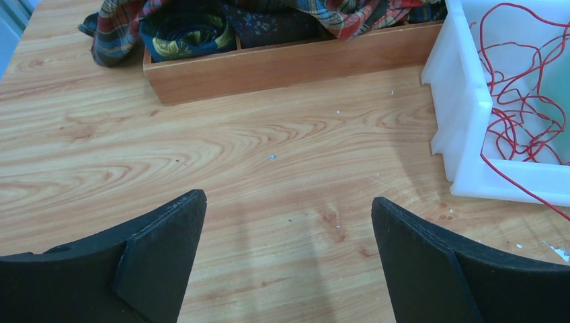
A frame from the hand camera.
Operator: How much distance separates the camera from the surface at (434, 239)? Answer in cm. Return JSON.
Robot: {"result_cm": 9.0}
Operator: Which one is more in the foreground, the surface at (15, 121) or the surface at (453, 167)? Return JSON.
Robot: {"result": "surface at (453, 167)"}
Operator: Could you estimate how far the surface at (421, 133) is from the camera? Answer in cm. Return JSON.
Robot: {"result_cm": 27.4}
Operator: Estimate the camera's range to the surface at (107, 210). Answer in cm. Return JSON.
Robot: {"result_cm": 24.0}
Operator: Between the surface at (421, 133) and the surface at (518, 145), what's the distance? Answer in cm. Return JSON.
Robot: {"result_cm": 8.3}
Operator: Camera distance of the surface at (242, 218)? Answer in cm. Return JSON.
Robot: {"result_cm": 23.3}
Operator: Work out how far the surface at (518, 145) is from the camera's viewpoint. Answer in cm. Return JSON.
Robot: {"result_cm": 25.7}
